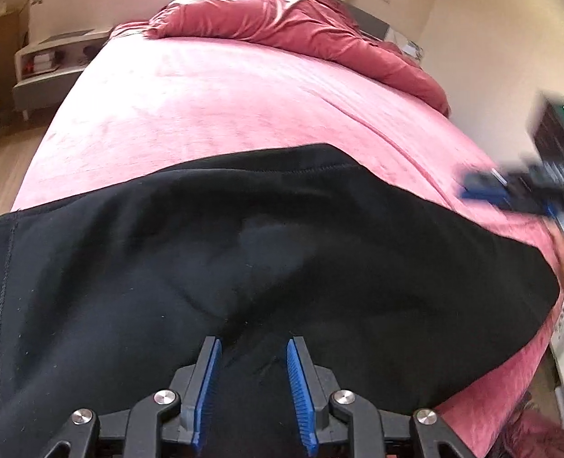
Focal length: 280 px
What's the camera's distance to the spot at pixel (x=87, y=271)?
About 140 mm.
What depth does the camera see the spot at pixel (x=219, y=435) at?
About 113 mm.
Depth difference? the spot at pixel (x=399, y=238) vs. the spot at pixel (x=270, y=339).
About 81 mm.
